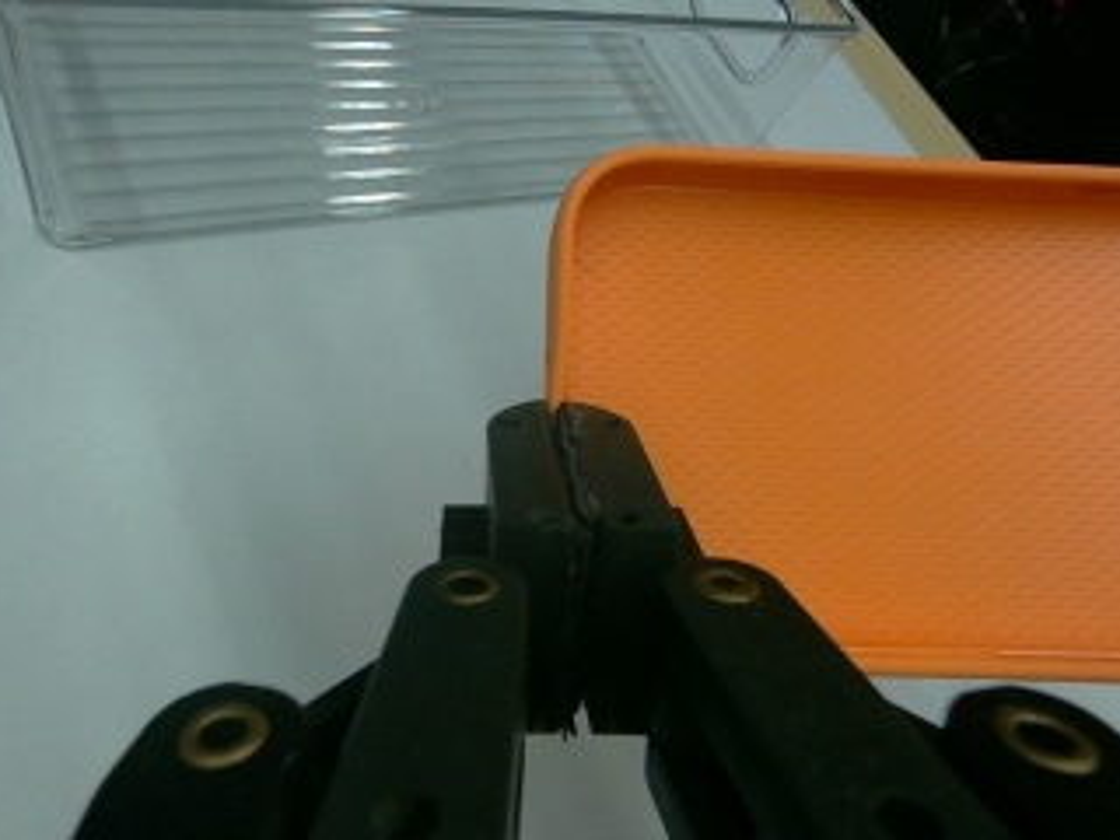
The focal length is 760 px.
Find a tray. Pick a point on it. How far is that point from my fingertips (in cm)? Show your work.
Where the fingertips would meet: at (549, 463), depth: about 11.2 cm
Tray: at (901, 344), depth: about 10.0 cm
Forward = object depth - fingertip depth = 10.0 - 11.2 = -1.2 cm
Right of the fingertips: about 4.5 cm
Down from the fingertips: about -1.6 cm
Total distance = sqrt(forward^2 + right^2 + down^2) = sqrt((-1.2)^2 + 4.5^2 + (-1.6)^2) = 4.9 cm
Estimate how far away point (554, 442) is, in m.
0.087
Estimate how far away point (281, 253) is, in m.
0.222
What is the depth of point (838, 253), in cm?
10.0
